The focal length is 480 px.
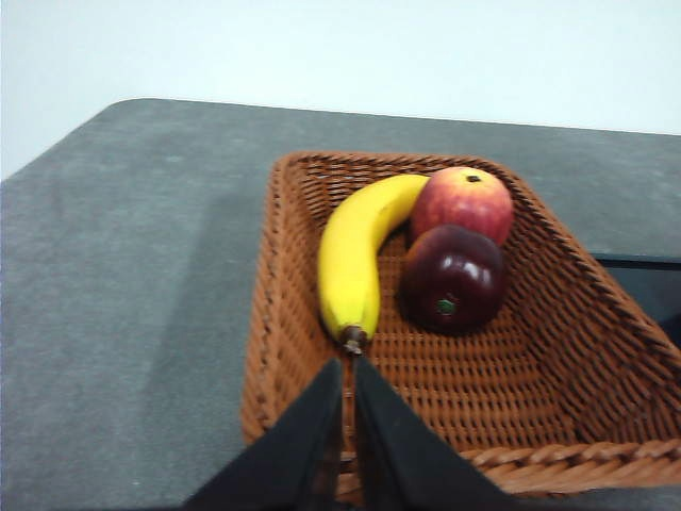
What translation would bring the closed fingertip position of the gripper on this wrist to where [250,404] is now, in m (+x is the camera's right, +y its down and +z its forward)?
(-0.037, 0.025, 0.057)

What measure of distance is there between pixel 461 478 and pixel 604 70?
79.0 cm

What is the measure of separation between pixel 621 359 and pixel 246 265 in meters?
0.252

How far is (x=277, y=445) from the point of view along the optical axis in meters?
0.081

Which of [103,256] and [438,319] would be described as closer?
[438,319]

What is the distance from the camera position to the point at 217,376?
0.273 metres

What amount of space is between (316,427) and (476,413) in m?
0.187

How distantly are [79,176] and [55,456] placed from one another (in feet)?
1.079

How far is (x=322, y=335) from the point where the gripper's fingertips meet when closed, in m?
0.165

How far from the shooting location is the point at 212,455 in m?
0.232

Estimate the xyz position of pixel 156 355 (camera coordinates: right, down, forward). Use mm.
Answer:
(-112, 58, 284)

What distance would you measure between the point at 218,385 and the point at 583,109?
0.702m

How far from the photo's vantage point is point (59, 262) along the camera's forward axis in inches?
13.92

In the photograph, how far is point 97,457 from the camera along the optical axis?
0.743 feet

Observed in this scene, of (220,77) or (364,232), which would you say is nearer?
(364,232)

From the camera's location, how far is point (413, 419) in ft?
0.294

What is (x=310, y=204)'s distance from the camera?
393 millimetres

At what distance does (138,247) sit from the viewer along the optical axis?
1.240 ft

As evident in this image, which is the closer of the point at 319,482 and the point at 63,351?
the point at 319,482

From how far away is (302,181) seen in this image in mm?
389

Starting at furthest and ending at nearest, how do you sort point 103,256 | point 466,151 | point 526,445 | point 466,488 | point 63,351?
point 466,151 → point 103,256 → point 63,351 → point 526,445 → point 466,488

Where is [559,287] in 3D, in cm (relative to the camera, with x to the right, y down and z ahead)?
(12.8, 1.9, 29.5)

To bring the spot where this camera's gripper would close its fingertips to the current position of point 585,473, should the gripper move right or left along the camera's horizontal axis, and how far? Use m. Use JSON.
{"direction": "right", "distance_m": 0.079}

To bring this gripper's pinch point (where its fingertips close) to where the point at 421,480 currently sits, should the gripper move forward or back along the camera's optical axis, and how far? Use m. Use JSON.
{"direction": "back", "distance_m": 0.052}

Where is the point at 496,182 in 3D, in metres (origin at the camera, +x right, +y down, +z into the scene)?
(0.104, -0.052, 0.342)

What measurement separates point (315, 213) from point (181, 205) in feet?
0.433

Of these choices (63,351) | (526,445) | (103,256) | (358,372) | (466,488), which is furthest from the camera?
(103,256)
